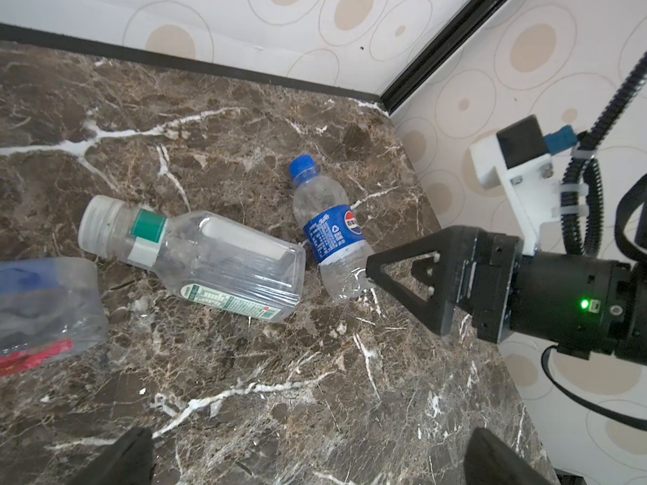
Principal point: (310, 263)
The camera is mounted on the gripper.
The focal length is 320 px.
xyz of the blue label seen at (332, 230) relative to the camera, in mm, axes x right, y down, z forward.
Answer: (24, -35, 322)
